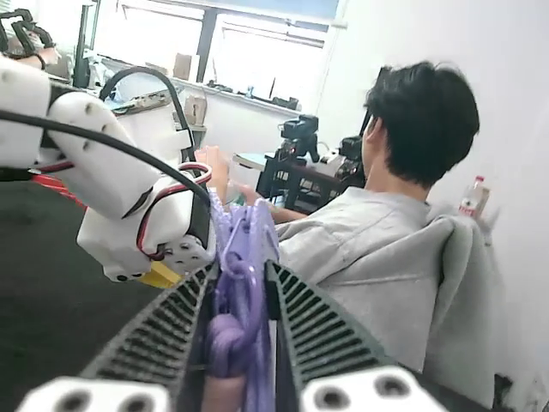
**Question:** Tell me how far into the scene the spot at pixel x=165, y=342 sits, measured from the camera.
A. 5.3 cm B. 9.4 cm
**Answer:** B.

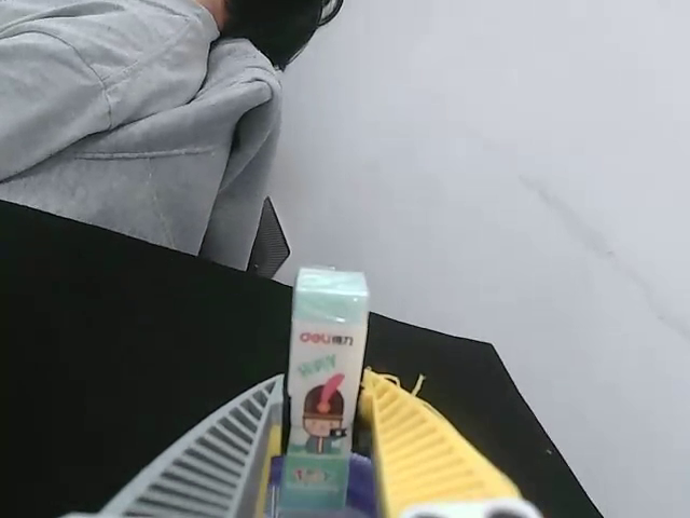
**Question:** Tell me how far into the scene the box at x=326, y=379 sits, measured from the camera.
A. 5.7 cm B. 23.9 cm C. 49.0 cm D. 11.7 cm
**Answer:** D.

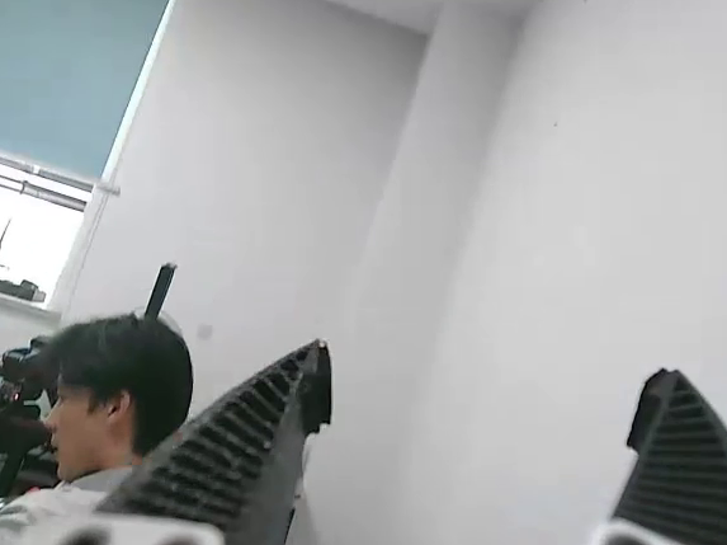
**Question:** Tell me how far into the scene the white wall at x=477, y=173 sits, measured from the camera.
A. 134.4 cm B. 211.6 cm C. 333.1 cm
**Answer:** B.

